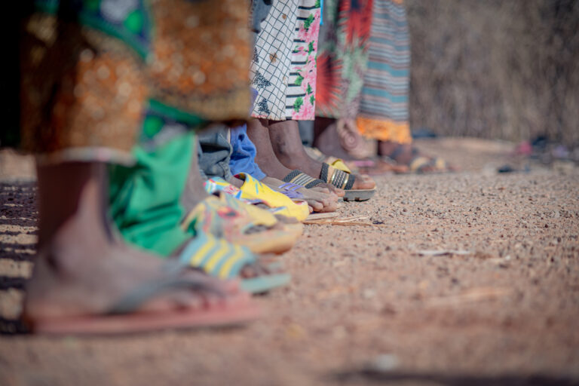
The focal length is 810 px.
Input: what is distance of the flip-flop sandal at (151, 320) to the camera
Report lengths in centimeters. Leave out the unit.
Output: 92.5
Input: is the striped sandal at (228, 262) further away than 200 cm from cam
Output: No
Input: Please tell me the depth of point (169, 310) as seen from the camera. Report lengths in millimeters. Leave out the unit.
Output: 930
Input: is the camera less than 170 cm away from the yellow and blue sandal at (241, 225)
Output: Yes
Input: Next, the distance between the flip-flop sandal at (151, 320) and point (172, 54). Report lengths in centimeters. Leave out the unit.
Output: 30.9
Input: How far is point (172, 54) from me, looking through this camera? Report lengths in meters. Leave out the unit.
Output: 0.949
